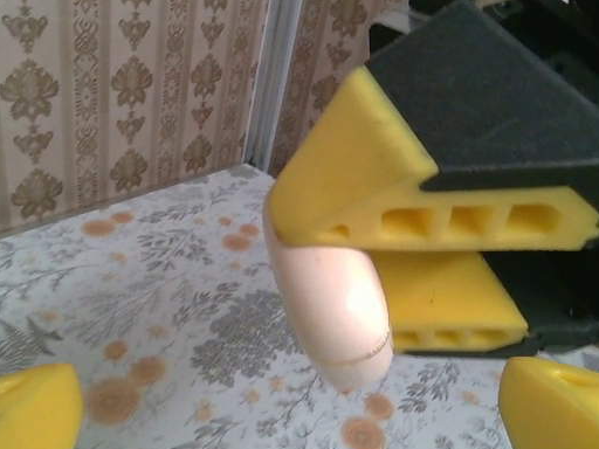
Of the spot at pixel column 513, row 275 and the spot at pixel column 241, row 152, the one farther from the camera is the spot at pixel column 241, row 152.
The image puts the spot at pixel column 289, row 142 at a depth of 86.8 cm.
Of the spot at pixel column 447, row 9 and the spot at pixel column 107, row 361, the shallower in depth is the spot at pixel column 447, row 9.
The depth of the spot at pixel column 385, row 212 is 9.5 cm.
The distance of the spot at pixel column 447, row 9 from the spot at pixel column 385, row 212 is about 4.8 cm.
The camera sees the spot at pixel column 96, row 428 at a depth of 35.6 cm.
